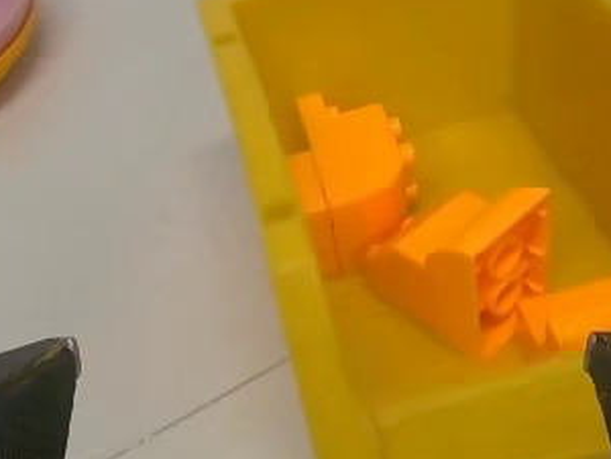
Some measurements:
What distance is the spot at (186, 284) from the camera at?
approx. 290 millimeters
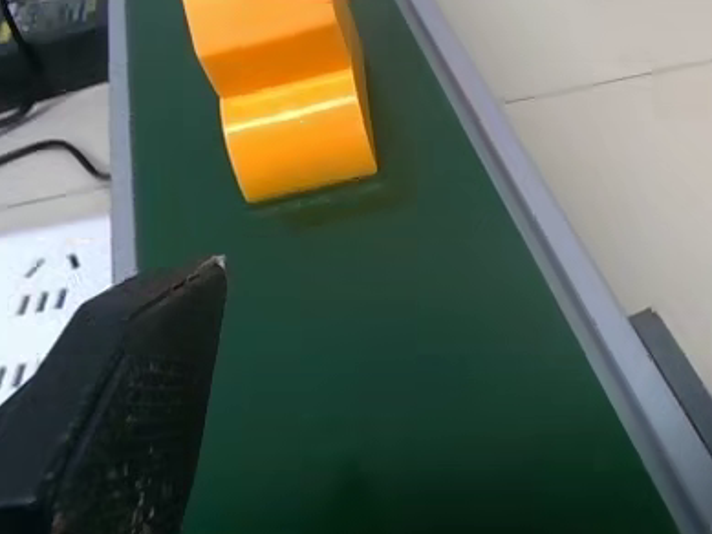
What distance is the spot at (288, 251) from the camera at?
approx. 161 millimeters
